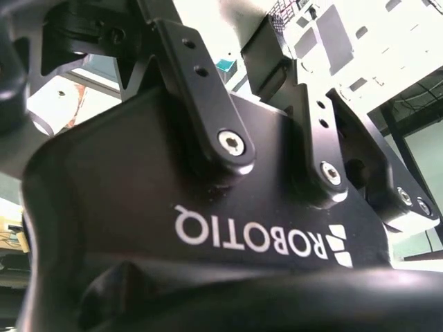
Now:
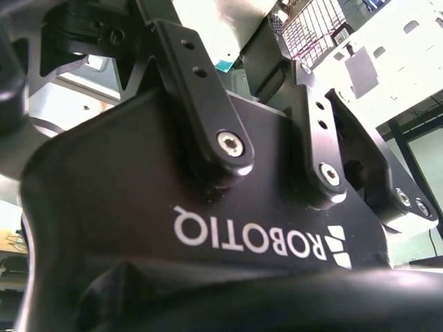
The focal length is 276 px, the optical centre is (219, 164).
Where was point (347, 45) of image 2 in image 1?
[310, 8]
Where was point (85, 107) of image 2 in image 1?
[60, 93]
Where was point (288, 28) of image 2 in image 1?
hidden
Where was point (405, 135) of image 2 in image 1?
[401, 130]
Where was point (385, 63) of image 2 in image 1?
[367, 44]
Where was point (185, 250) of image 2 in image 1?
on the gripper
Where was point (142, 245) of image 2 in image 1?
on the gripper
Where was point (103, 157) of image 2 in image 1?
on the gripper
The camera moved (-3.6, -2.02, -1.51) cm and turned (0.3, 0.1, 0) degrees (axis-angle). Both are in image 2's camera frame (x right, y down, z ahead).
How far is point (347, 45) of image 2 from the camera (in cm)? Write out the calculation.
Match in image 1: (310, 8)
Lens distortion: small
With the camera's turn undone = (310, 8) rotated by (-0.3, -0.1, 0) degrees = (309, 10)
Shift in x = 309 - 347 = -38 px
Pixels from centre = 309 - 219 = 90 px
Depth = (focal length × move right - pixels from centre × move ahead) / shift = (276 × (-3.6) - 90 × (-1.51)) / (-38) = (-993.6 - (-135.9)) / (-38) = -857.7 / (-38) = 22.6 cm
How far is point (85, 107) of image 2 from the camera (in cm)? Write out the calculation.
Match in image 1: (60, 93)
Lens distortion: small
With the camera's turn undone = (60, 93) rotated by (-0.3, -0.1, 0) degrees = (60, 94)
Shift in x = 60 - 85 = -25 px
Pixels from centre = 60 - 219 = -159 px
Depth = (focal length × move right - pixels from centre × move ahead) / shift = (276 × (-3.6) - (-159) × (-1.51)) / (-25) = (-993.6 - 240.09) / (-25) = -1233.69 / (-25) = 49.3 cm
